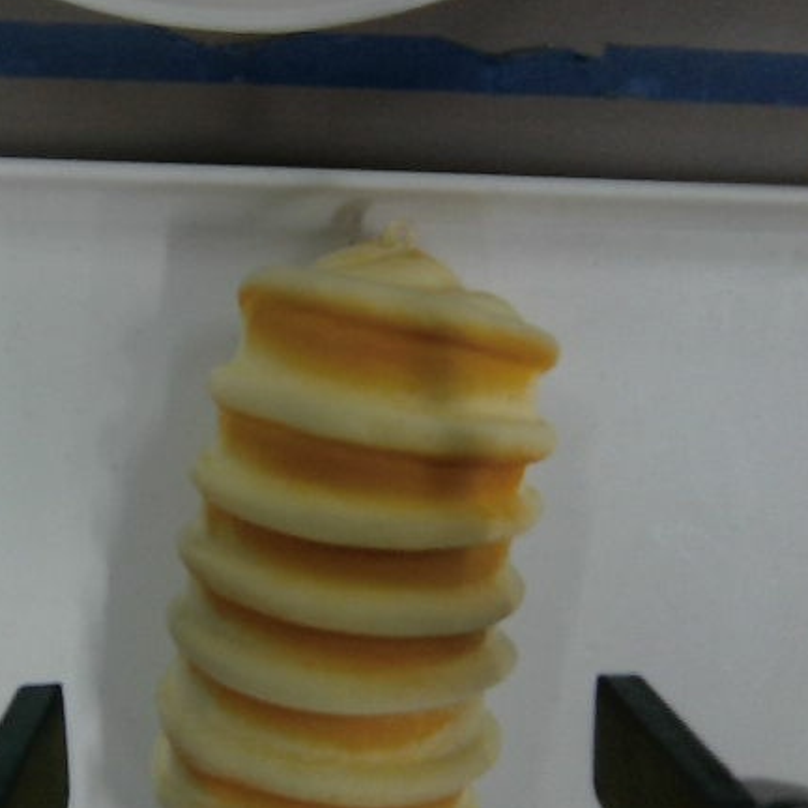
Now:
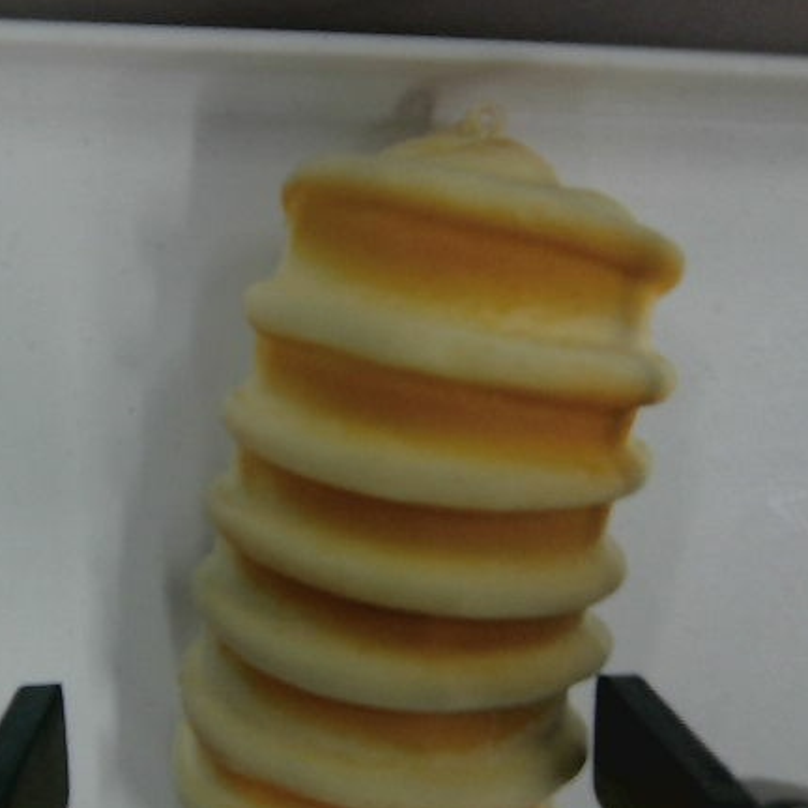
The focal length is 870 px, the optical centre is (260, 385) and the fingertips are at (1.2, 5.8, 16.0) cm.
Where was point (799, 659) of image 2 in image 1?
[685, 665]
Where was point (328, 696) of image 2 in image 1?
[281, 702]
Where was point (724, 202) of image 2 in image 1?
[600, 292]
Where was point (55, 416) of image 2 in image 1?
[48, 474]
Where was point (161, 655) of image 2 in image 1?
[140, 677]
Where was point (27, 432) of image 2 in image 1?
[24, 488]
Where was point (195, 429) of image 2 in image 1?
[168, 484]
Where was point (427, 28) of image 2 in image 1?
[354, 162]
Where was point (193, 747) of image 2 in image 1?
[168, 753]
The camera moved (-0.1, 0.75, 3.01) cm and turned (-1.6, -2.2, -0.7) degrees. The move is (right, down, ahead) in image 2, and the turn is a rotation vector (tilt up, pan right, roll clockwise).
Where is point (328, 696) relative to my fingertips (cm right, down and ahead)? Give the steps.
Match in image 1: (281, 702)
Lens distortion: small
Corrected for the turn = (281, 702) rotated by (1.6, 2.2, 0.7) degrees = (310, 676)
Shift in y = 676 - 696 = -20 px
Pixels from centre = 676 - 385 = 291 px
Depth = (focal length * move down - pixels from centre * move ahead) / shift = (870 * 0.75 - 291 * 3.01) / (-20) = (652.5 - 875.91) / (-20) = -223.41 / (-20) = 11.2 cm
Right of the camera = (x - centre x) * depth / focal length = (328 - 260) * 11.2 / 870 = 0.9 cm
Down from the camera = (y - centre y) * depth / focal length = (696 - 385) * 11.2 / 870 = 4.0 cm
From the fingertips = (right, down, depth) - fingertips = (0.9, 4.0, 11.2) - (1.2, 5.8, 16.0) = (-0.3, -1.8, -4.8) cm
Would the fingertips close on that exact spot? no
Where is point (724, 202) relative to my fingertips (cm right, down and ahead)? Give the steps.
Match in image 1: (600, 292)
Lens distortion: small
Corrected for the turn = (600, 292) rotated by (1.6, 2.2, 0.7) degrees = (642, 270)
Shift in x = 642 - 724 = -82 px
Pixels from centre = 642 - 260 = 382 px
Depth = (focal length * move right - pixels from centre * move ahead) / shift = (870 * (-0.1) - 382 * 3.01) / (-82) = (-87 - 1149.82) / (-82) = -1236.82 / (-82) = 15.1 cm
Right of the camera = (x - centre x) * depth / focal length = (724 - 260) * 15.1 / 870 = 8.1 cm
Down from the camera = (y - centre y) * depth / focal length = (202 - 385) * 15.1 / 870 = -3.2 cm
From the fingertips = (right, down, depth) - fingertips = (8.1, -3.2, 15.1) - (1.2, 5.8, 16.0) = (6.9, -9.0, -0.9) cm
Would the fingertips close on that exact spot? no
